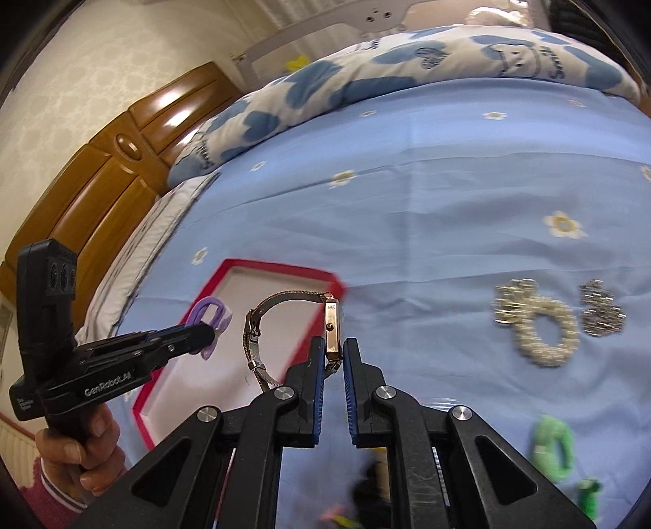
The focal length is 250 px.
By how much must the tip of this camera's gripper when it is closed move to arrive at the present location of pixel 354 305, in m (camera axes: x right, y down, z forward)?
(0.022, -0.011, 0.112)

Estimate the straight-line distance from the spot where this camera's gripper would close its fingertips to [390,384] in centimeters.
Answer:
8.3

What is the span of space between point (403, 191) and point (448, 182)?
6.2 centimetres

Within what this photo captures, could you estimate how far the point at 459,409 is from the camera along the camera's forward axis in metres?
0.06

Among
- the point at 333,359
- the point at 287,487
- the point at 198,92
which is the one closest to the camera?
the point at 333,359

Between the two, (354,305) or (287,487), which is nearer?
(287,487)

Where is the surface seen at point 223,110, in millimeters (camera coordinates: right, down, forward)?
(-671, -1051, 1190)

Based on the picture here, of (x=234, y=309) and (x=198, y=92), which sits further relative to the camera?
(x=198, y=92)

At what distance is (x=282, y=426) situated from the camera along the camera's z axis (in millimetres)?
65

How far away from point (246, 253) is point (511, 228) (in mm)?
366

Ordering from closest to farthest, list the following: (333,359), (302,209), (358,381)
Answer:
(358,381), (333,359), (302,209)

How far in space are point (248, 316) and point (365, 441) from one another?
0.363ft

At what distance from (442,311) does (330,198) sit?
0.25 m

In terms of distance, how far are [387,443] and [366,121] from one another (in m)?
0.62

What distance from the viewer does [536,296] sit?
161mm

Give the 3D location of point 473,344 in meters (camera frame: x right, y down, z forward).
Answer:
(0.112, 0.051, 0.169)

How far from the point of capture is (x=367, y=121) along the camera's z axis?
0.50 m

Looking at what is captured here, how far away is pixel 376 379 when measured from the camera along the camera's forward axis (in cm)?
8.7

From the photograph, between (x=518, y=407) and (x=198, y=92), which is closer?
(x=518, y=407)

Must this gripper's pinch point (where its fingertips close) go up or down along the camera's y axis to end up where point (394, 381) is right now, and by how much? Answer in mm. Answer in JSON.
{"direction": "down", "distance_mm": 44}

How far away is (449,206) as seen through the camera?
255mm

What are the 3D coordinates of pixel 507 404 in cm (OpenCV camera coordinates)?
(12.5, 8.9, 12.9)

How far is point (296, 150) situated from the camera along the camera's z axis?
0.56 meters

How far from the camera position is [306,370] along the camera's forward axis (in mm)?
91

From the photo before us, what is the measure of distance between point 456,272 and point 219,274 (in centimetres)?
31.9

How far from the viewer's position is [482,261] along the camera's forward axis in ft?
0.67

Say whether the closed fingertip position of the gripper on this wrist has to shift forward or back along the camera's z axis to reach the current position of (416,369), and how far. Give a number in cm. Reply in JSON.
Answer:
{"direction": "forward", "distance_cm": 5.0}
